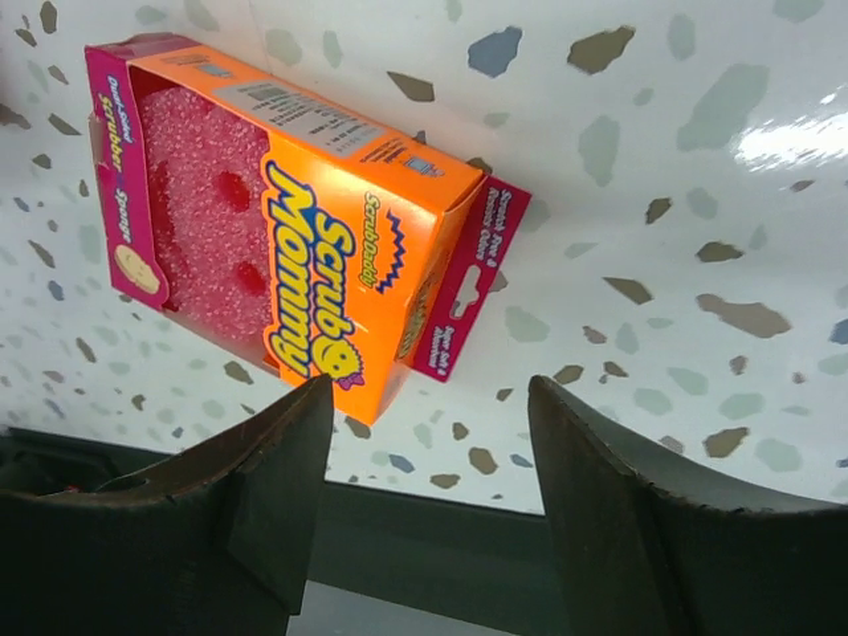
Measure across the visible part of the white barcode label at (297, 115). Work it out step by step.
Actual size ≈ 4.9 cm
Opposite edges: (229, 86), (365, 144)
Size in pixels = √((365 − 229)² + (144 − 86)²) = 148 px
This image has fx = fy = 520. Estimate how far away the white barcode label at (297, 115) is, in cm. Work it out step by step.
Depth = focal length × actual size ÷ size in pixels = 520 × 4.9 ÷ 148 = 17.2 cm
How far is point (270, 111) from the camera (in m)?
0.167
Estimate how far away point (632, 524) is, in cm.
7.2
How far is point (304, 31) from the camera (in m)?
0.182
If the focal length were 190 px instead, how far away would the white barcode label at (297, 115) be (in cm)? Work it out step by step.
Depth = focal length × actual size ÷ size in pixels = 190 × 4.9 ÷ 148 = 6.3 cm
